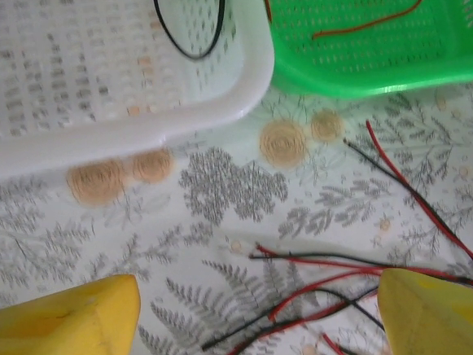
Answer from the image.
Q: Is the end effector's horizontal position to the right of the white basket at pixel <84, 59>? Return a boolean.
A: True
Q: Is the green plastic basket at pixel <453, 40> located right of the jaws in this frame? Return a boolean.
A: True
